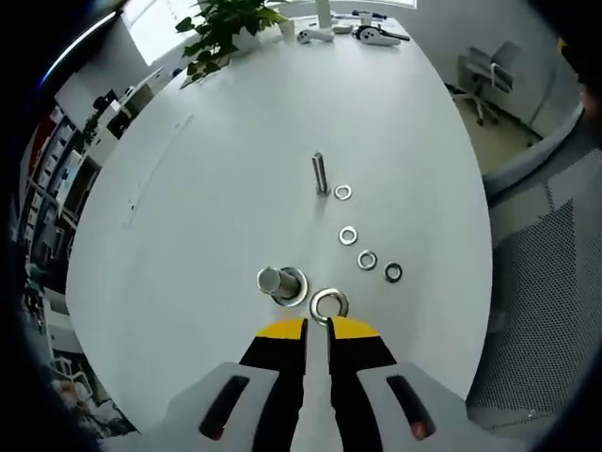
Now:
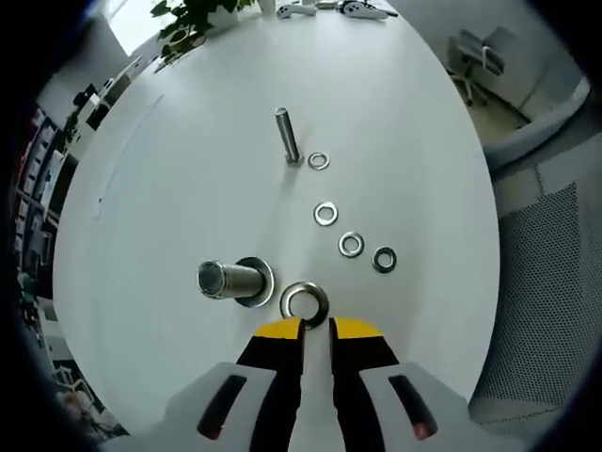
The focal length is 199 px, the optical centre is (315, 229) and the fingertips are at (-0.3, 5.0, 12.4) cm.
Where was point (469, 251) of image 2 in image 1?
[465, 267]
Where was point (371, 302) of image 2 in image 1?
[381, 306]
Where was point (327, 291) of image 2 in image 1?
[347, 296]
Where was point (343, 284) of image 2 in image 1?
[359, 291]
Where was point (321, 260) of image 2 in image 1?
[343, 271]
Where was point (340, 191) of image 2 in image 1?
[361, 218]
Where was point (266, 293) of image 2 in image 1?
[300, 295]
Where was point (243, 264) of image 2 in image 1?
[285, 271]
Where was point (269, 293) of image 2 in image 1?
[302, 295]
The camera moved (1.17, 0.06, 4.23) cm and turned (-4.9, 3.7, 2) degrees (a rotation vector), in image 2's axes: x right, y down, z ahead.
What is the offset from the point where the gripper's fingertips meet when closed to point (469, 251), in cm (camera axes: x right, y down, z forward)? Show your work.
Same point in image 1: (465, 267)
Lens distortion: too large to triangulate
Depth: about 14.0 cm
Right of the camera: about 14.1 cm
Down from the camera: about 2.0 cm
Offset = (right, down, depth) - fingertips = (14.1, 2.0, 14.0) - (-0.3, 5.0, 12.4) = (14.4, -3.0, 1.6) cm
Would closing now pinch that exact spot? no
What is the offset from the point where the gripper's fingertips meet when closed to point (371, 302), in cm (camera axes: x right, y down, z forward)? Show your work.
Same point in image 1: (381, 306)
Lens distortion: too large to triangulate
Depth: about 13.7 cm
Right of the camera: about 4.2 cm
Down from the camera: about 5.4 cm
Offset = (right, down, depth) - fingertips = (4.2, 5.4, 13.7) - (-0.3, 5.0, 12.4) = (4.5, 0.4, 1.3) cm
Would closing now pinch that exact spot? maybe
